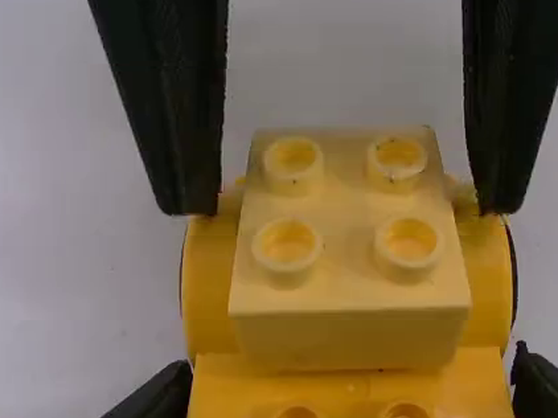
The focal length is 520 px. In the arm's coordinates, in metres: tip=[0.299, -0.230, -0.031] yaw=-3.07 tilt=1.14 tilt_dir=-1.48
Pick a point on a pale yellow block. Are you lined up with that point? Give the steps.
Pale yellow block: at (349, 259)
Where the gripper would land if it went straight down: (355, 385)
Error right in the image ≈ 0.000 m
Error up in the image ≈ 0.005 m
Image right, in the arm's axes = (cos(yaw), sin(yaw)) = (cos(-3.07), sin(-3.07)) = (-0.997, -0.072)
Image up, in the arm's axes = (-sin(yaw), cos(yaw)) = (0.072, -0.997)
Move = error right × image right + error up × image up = 0.000 × (-0.997, -0.072) + 0.005 × (0.072, -0.997) = (0.000, -0.005) m
New position = tip + move = (0.299, -0.230) + (0.000, -0.005) = (0.299, -0.235) m
Distance to move = √(0.000² + (-0.005)²) = 0.005 m
Lined up (within 0.02 m)? 0.005 < 0.02, so yes
